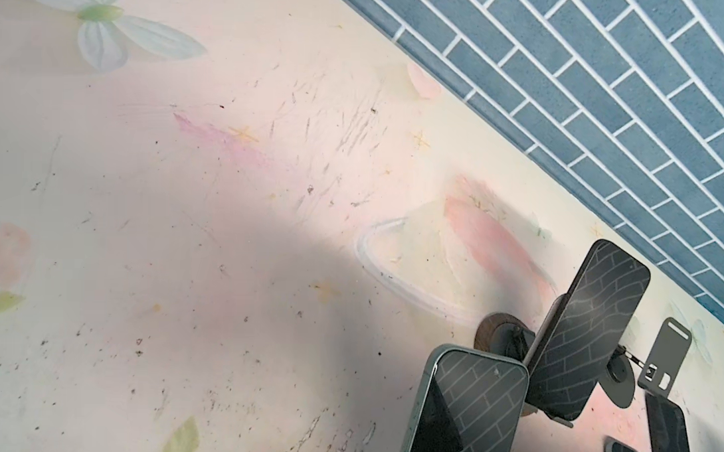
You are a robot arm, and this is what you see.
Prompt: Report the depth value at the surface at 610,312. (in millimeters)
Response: 357 millimeters

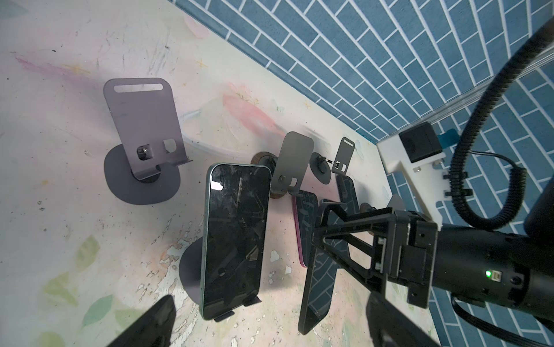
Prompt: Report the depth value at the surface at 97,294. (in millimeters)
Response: 193 millimeters

